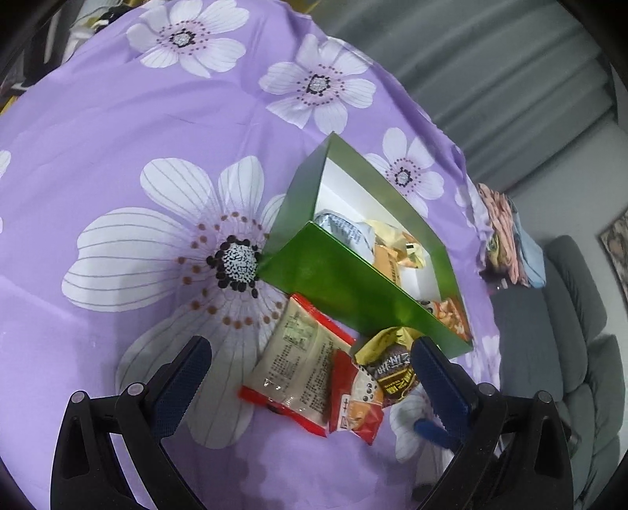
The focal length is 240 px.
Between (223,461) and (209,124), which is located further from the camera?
(209,124)

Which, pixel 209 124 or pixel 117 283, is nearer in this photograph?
pixel 117 283

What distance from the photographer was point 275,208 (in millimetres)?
233

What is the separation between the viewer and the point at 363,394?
168mm

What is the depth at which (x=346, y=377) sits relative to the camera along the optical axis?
0.544ft

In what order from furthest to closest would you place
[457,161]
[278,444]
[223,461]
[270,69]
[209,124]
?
[457,161] > [270,69] > [209,124] > [278,444] > [223,461]

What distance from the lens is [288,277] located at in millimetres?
178

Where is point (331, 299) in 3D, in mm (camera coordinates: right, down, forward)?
(16, 25, 191)

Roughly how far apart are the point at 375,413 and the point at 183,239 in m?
0.199

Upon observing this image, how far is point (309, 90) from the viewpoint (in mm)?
374

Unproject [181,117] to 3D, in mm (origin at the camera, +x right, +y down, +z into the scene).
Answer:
(-141, -162, 196)

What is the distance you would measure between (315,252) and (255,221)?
0.080m

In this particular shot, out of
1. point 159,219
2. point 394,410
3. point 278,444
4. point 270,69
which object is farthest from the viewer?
point 270,69

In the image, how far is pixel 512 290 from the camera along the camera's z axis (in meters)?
0.684

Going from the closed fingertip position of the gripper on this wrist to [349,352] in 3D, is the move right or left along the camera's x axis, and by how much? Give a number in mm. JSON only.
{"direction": "right", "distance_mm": 33}

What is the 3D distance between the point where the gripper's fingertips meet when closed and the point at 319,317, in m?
0.063

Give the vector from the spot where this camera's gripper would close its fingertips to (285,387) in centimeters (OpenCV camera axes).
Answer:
(-1.7, 4.3, 1.2)

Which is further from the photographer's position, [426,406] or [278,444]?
[426,406]

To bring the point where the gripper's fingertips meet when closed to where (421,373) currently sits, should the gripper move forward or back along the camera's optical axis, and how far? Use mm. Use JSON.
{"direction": "back", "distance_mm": 42}

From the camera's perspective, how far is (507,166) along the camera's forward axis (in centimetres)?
95.5

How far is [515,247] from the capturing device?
652 millimetres

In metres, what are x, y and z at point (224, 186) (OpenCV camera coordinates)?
(-0.079, -0.074, 0.200)

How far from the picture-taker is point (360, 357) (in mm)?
198

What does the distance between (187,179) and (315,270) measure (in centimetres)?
13.2

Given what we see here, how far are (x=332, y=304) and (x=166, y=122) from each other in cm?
24.2

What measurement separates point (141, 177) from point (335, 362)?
20.8cm

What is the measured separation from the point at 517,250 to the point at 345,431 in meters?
0.909
